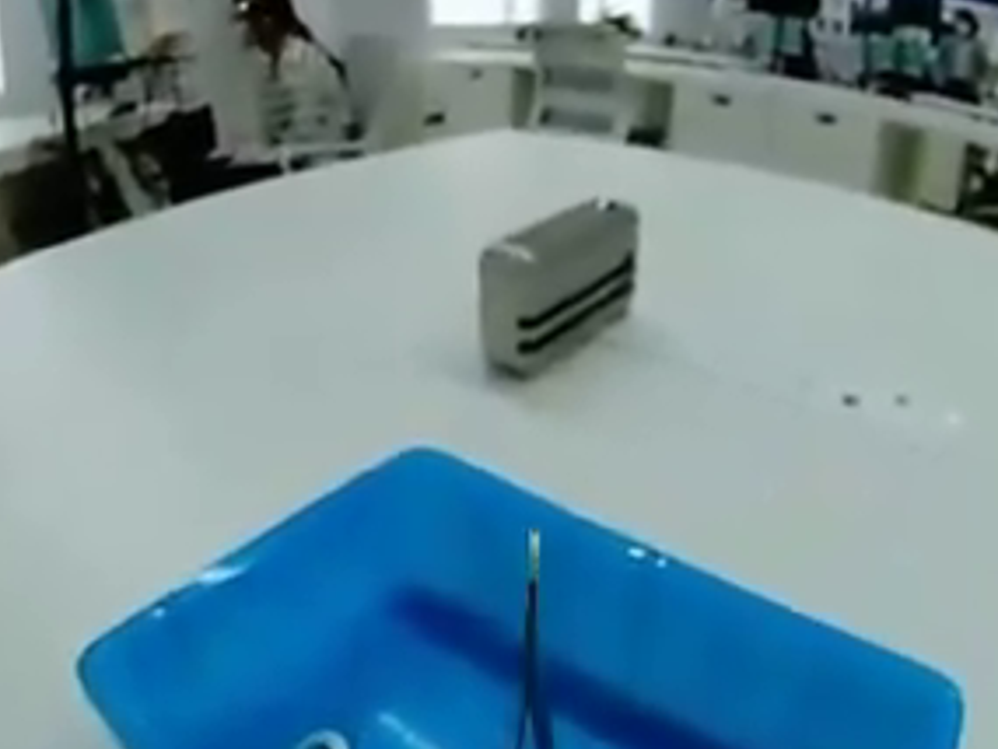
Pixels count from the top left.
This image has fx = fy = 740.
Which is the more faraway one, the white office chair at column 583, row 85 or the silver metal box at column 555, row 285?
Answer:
The white office chair.
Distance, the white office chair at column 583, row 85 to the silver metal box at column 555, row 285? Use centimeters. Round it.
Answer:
264 cm.
